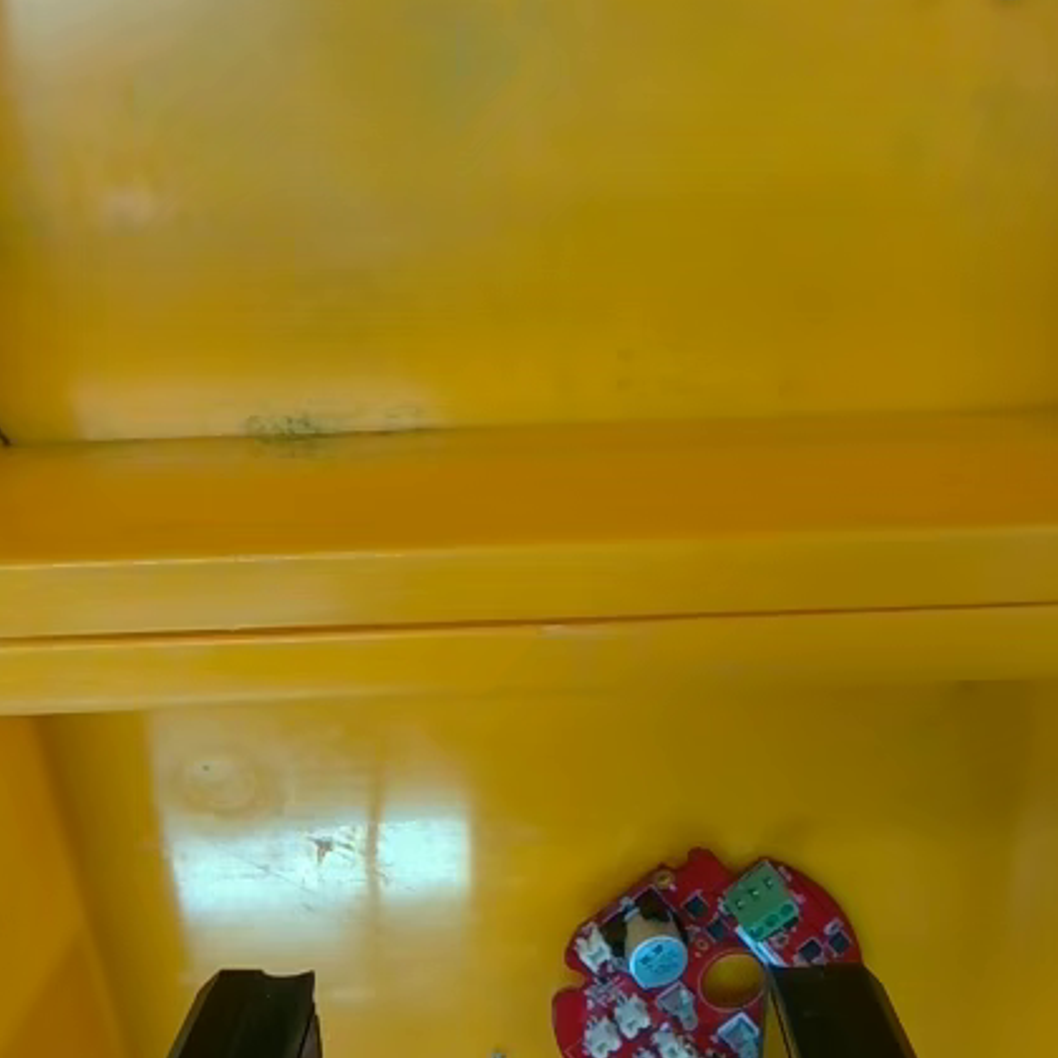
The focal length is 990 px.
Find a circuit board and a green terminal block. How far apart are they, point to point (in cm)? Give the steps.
Circuit board: pixel (641, 1021), depth ≈ 28.0 cm
Green terminal block: pixel (764, 903), depth ≈ 27.6 cm
Gap across the image ≈ 4.9 cm
Depth gap = 28.0 − 27.6 = 0.4 cm
Distance = √(gap across the image² + depth gap²) = √(4.9² + 0.4²) = 4.9 cm
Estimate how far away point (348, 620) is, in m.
0.18
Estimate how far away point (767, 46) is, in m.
0.21
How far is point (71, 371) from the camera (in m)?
0.23
